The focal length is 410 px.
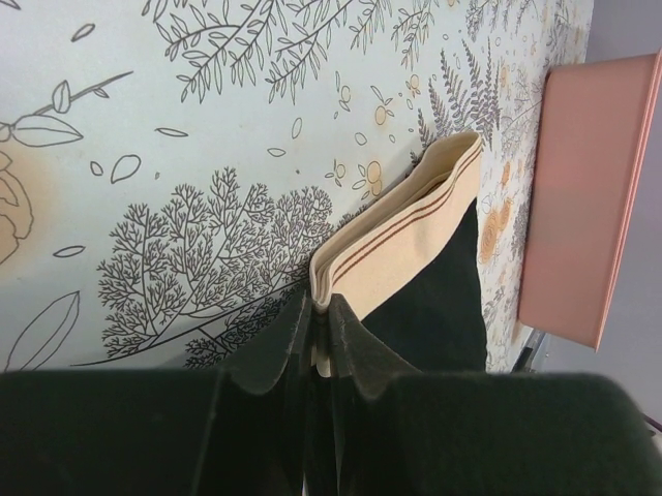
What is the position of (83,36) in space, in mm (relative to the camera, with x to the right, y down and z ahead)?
(-49, -44, 82)

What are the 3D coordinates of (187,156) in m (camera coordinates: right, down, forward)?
(-0.035, -0.025, 0.105)

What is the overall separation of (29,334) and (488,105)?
287mm

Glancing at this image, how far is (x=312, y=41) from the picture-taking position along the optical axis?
13.3 centimetres

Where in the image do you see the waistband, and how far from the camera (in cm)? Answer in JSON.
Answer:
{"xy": [403, 233], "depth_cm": 18.6}

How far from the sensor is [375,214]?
0.584 ft

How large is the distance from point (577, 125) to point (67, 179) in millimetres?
429

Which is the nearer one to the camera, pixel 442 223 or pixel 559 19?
pixel 442 223

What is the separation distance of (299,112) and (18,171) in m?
0.082

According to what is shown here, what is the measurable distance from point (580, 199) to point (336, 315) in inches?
15.00

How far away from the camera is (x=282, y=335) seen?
0.099m

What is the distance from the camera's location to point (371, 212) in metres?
0.176

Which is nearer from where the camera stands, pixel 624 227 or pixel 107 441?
pixel 107 441

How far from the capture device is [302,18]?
0.419 ft

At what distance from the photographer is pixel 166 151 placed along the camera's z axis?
0.329 ft

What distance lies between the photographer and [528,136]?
37.5 cm

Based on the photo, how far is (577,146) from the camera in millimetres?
383

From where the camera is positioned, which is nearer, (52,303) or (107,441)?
(107,441)
